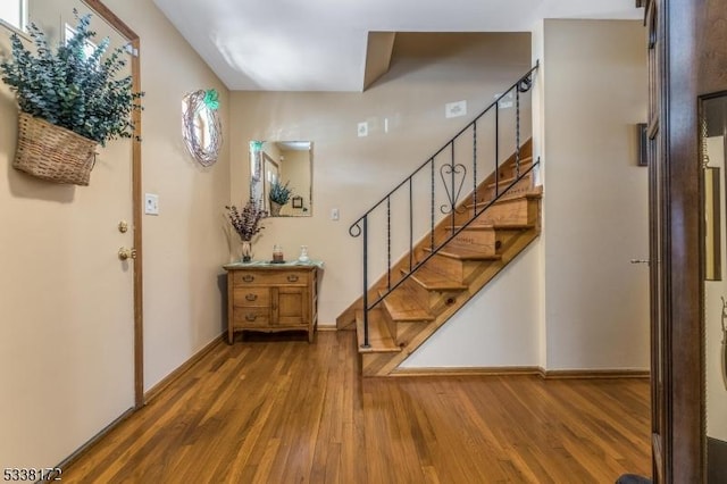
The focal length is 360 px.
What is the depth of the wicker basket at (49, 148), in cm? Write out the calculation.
Edge pixels: (17, 139), (92, 169)
Real span ≈ 30.7 cm
Span in pixels = √((92 - 17)² + (169 - 139)²) = 81 px
Depth = focal length · real span / span in pixels = 360 · 30.7 / 81 = 136.4 cm
